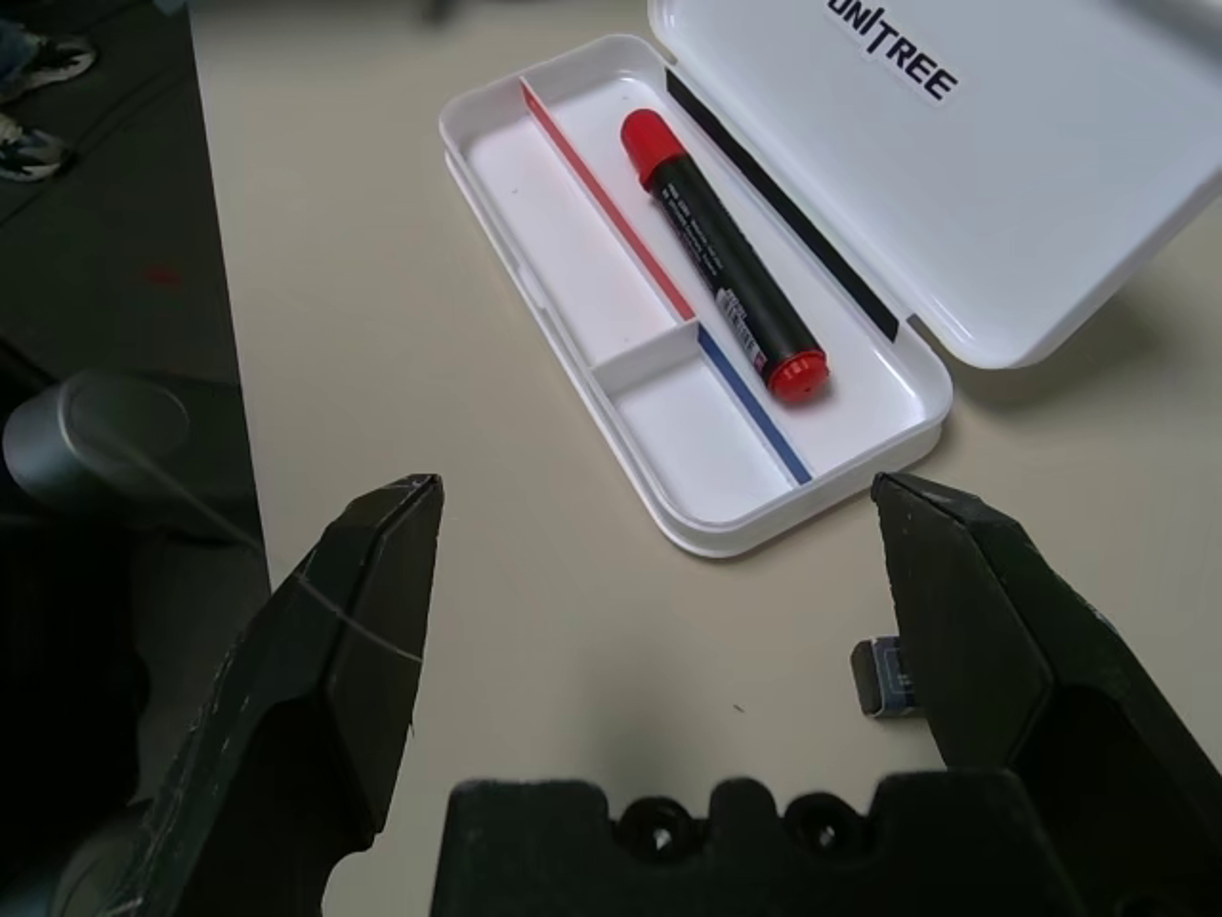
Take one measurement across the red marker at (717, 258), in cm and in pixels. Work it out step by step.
Actual span ≈ 1.6 cm
Edge pixels: (699, 270), (745, 240)
Span in the image = √((745 - 699)² + (270 - 240)²) = 55 px
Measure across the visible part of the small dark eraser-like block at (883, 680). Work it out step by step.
Actual span ≈ 1.7 cm
Edge pixels: (872, 638), (892, 716)
Span in the image = √((892 - 872)² + (716 - 638)²) = 81 px
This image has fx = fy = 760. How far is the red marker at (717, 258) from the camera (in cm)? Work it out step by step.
Depth = focal length · actual span / span in the image = 760 · 1.6 / 55 = 22.1 cm
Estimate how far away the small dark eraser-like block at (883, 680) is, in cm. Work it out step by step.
Depth = focal length · actual span / span in the image = 760 · 1.7 / 81 = 16.0 cm
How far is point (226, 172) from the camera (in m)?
0.29
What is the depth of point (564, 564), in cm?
20.1
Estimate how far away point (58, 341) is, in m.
1.21
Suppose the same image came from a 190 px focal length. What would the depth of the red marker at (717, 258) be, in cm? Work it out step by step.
Depth = focal length · actual span / span in the image = 190 · 1.6 / 55 = 5.5 cm
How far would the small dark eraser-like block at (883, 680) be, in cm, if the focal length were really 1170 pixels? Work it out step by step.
Depth = focal length · actual span / span in the image = 1170 · 1.7 / 81 = 24.6 cm
